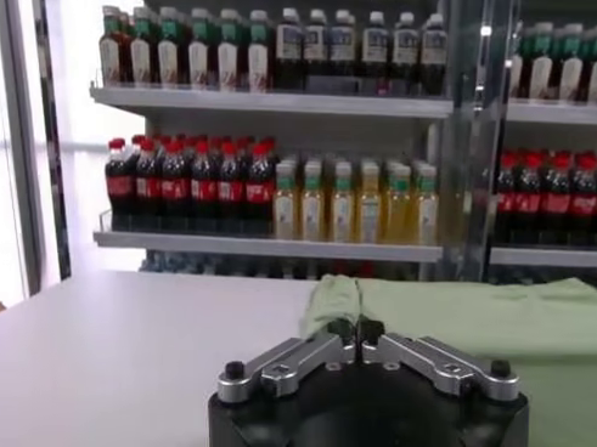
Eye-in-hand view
1. Need depth of the spot at pixel (197, 390) from the camera. Give it in millimetres. Tell me briefly.
The depth is 314 mm.
2. Depth estimate for the spot at pixel (449, 18), please. Give it in millimetres. Tell me briefly.
It's roughly 975 mm from the lens.
3. The spot at pixel (296, 196) vs the spot at pixel (291, 322), which is nearer the lens? Tell me briefly.
The spot at pixel (291, 322) is nearer the lens.
4. Depth reading at the spot at pixel (353, 151), in millimetres? Tell me briefly.
1309 mm.
5. What's the range from the camera to the spot at pixel (414, 134), in millimetres? Tell me briefly.
About 1298 mm.
